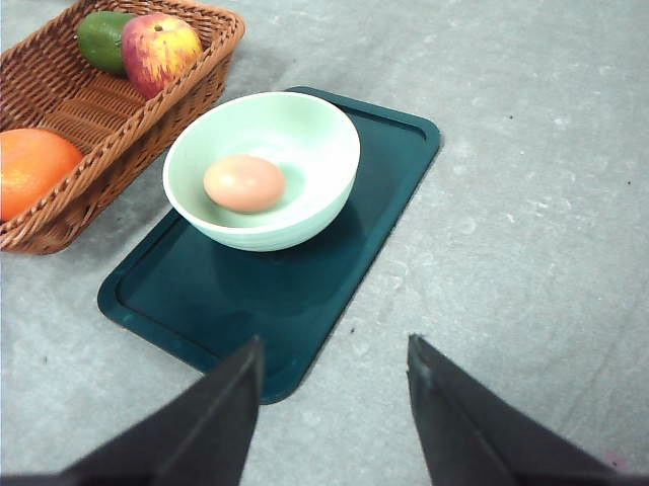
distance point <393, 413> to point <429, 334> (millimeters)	55
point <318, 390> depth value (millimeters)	280
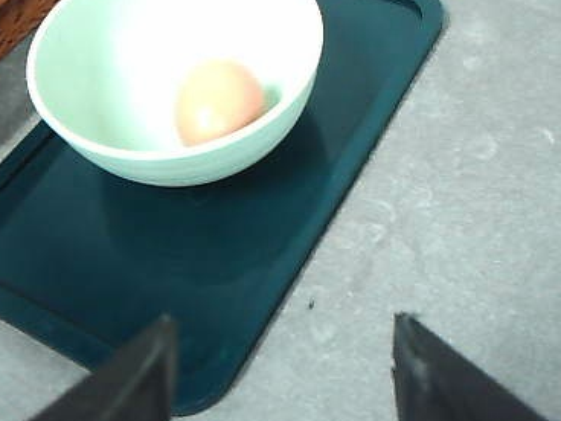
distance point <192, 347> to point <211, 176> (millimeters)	73
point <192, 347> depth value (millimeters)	293
